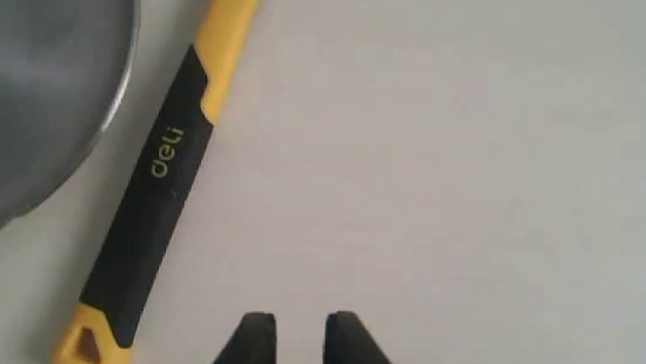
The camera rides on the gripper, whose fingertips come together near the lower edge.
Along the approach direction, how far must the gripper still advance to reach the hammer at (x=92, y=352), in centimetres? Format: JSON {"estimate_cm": 13.7}
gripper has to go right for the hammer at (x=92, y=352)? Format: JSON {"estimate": false}
